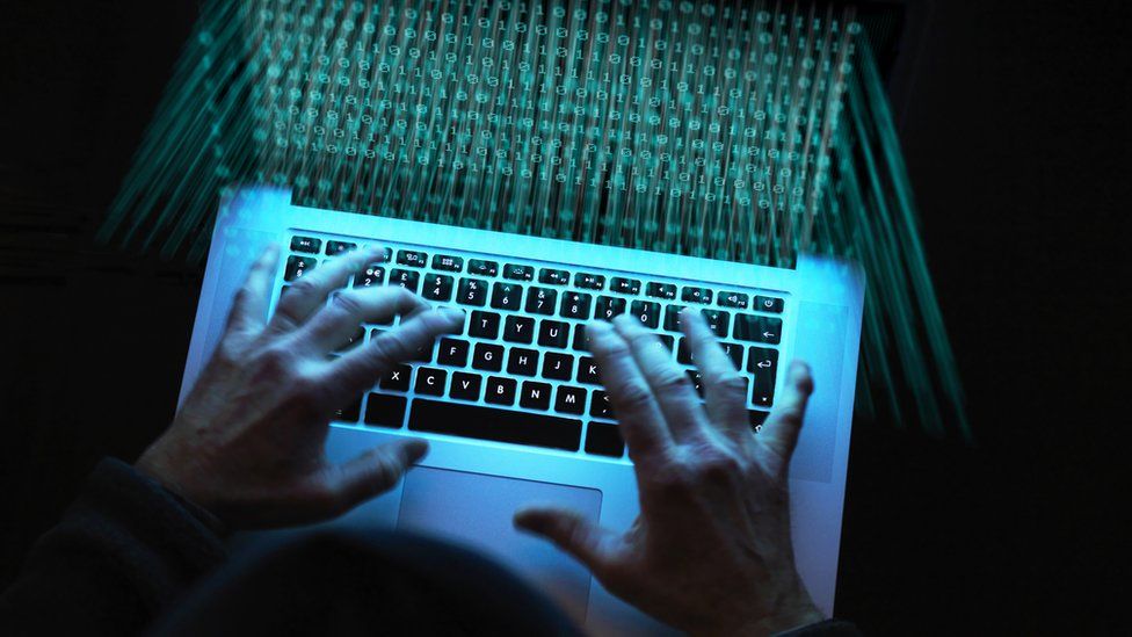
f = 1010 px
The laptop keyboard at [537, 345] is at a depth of 54.7 cm.
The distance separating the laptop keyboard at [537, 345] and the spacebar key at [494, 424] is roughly 4.8 cm.
